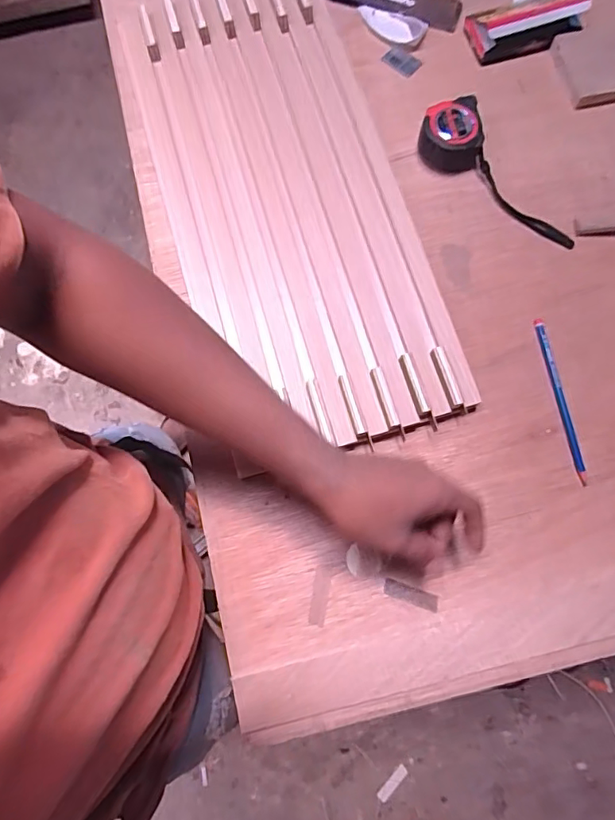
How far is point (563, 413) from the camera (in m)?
0.516
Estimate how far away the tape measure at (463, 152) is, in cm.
56.1
